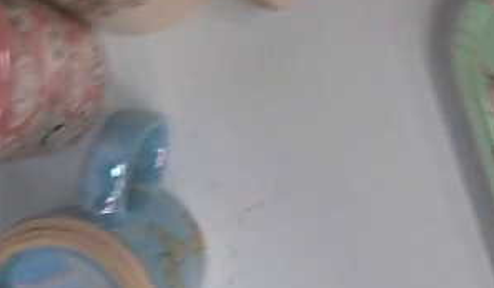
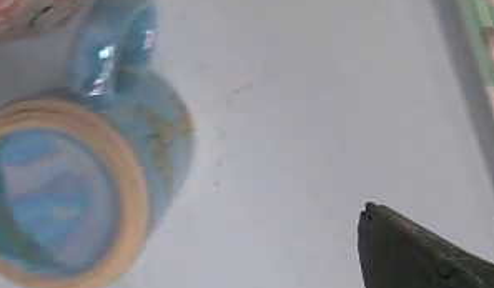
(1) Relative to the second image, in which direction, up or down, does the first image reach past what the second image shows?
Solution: up
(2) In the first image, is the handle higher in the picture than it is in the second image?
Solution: no
